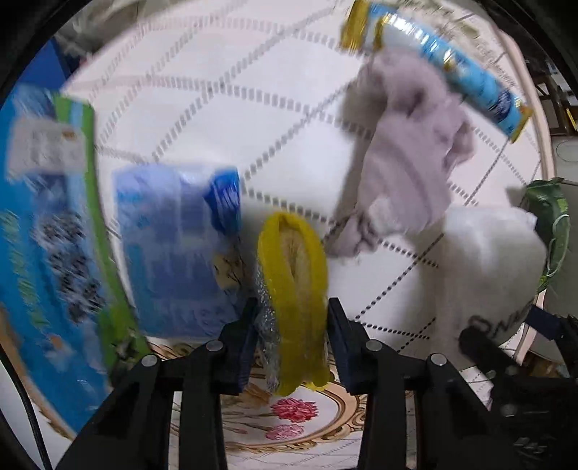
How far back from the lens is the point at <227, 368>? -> 2.7 in
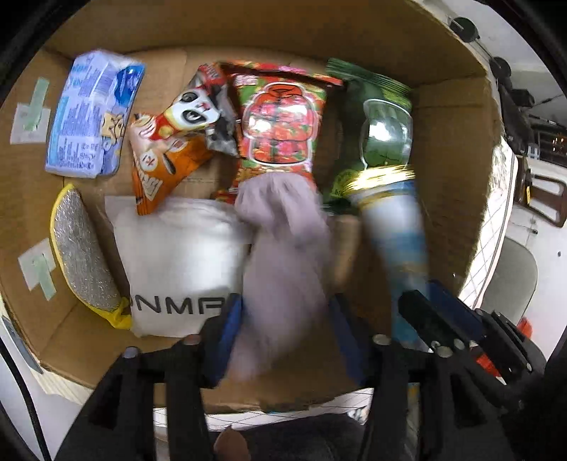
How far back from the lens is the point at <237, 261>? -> 5.7 in
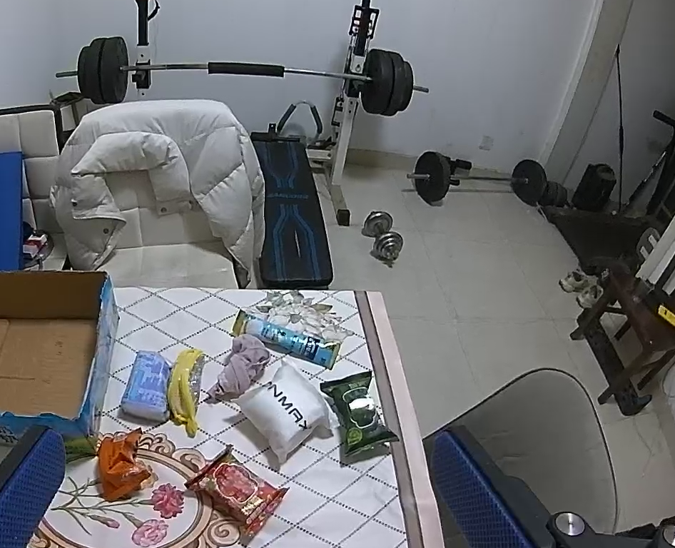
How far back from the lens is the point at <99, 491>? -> 16.8 in
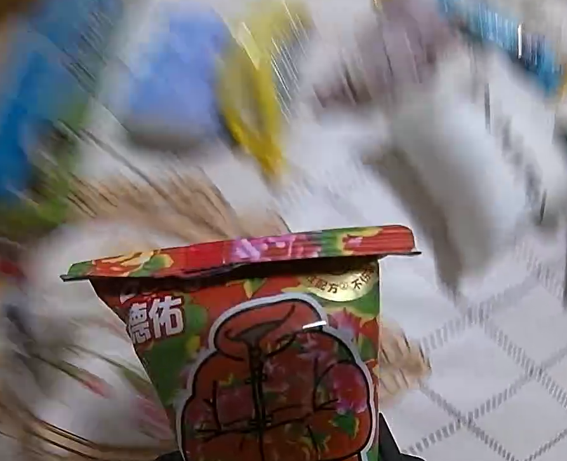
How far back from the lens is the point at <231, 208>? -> 7.2 in
